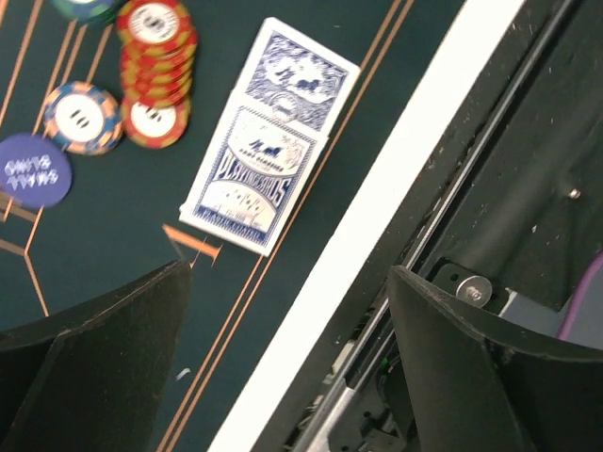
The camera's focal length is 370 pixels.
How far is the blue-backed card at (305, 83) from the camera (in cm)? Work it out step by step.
Physical size ~ 6.4 cm
Edges: (249, 55), (343, 103)
Apparent size = sqrt((343 - 249)**2 + (103 - 55)**2) = 106 px
Depth = focal length * physical size / apparent size = 370 * 6.4 / 106 = 22.3 cm
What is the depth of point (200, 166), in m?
0.25
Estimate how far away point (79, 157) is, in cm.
24.4
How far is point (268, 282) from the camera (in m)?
0.28
